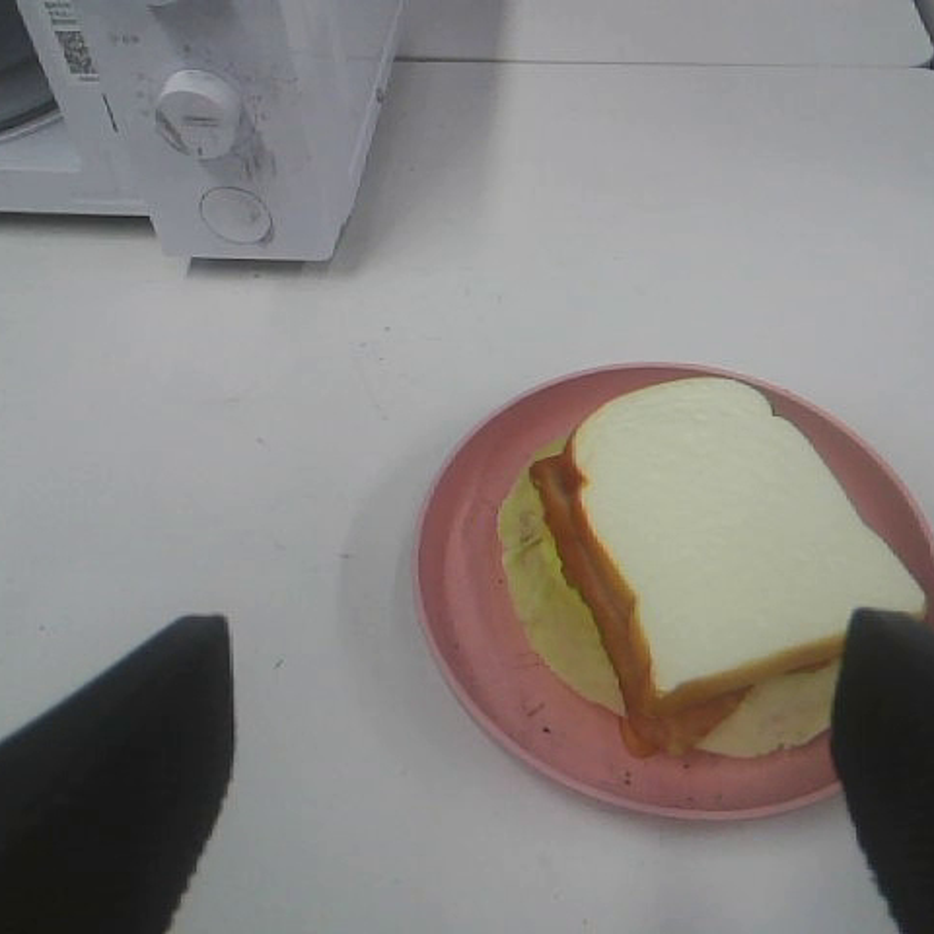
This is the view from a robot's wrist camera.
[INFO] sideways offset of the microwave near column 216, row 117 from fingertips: Left: 14 cm
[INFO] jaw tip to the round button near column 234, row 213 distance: 44 cm
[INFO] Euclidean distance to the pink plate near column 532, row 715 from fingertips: 26 cm
